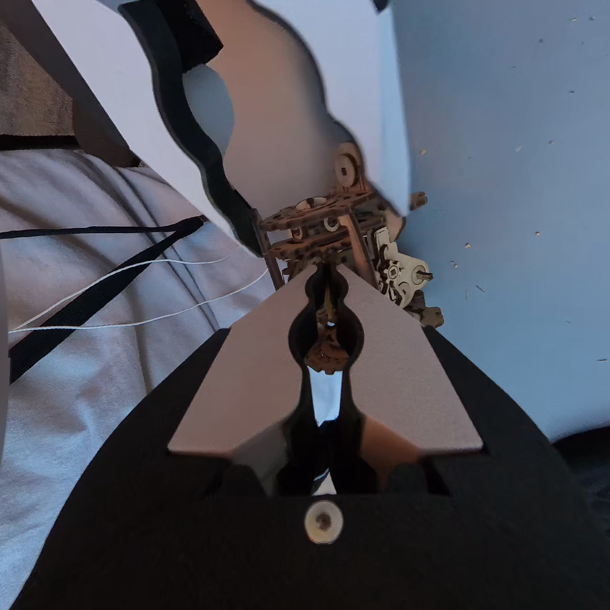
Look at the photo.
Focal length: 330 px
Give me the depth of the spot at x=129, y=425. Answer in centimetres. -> around 7.3 cm
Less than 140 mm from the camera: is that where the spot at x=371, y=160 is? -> yes
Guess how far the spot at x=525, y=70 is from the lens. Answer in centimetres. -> around 12.5 cm
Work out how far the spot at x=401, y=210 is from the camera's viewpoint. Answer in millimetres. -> around 120 mm
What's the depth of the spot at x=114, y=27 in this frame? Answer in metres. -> around 0.091 m
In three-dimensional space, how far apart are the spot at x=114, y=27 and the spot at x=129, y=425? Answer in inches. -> around 4.1 in
